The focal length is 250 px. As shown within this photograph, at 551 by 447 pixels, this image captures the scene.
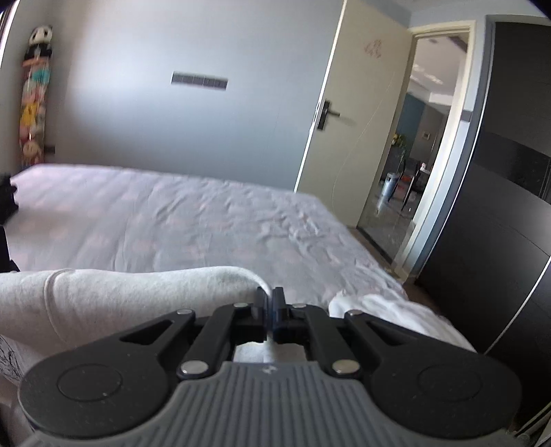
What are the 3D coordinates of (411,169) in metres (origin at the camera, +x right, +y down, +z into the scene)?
(2.349, -1.034, 3.784)

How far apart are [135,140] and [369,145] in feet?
6.638

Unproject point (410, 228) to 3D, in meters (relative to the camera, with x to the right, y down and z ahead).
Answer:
(1.828, -0.031, 3.026)

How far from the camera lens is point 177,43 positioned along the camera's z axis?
1.495 m

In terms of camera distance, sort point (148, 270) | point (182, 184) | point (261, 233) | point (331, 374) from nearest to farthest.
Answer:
point (331, 374) → point (148, 270) → point (261, 233) → point (182, 184)

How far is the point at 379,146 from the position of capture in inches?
85.65

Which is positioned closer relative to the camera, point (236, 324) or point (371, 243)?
point (236, 324)

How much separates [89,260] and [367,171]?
2.308m

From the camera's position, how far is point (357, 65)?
173.2 centimetres

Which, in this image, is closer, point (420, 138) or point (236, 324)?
point (236, 324)

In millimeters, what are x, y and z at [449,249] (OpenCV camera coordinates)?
(1256, 131, 1489)

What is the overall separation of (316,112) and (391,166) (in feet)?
9.596

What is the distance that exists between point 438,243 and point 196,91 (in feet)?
7.092

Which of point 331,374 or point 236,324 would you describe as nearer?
point 331,374

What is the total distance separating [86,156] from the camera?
1.730m

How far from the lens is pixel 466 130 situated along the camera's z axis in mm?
1278

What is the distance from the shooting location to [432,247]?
1653 millimetres

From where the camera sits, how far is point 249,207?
111.1 centimetres

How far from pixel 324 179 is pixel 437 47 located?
2.341 m

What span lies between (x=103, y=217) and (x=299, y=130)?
168.9cm

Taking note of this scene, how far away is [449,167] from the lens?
4.766 feet

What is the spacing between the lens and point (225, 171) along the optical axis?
207.2 cm

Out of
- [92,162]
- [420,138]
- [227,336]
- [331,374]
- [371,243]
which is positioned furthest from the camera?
[420,138]
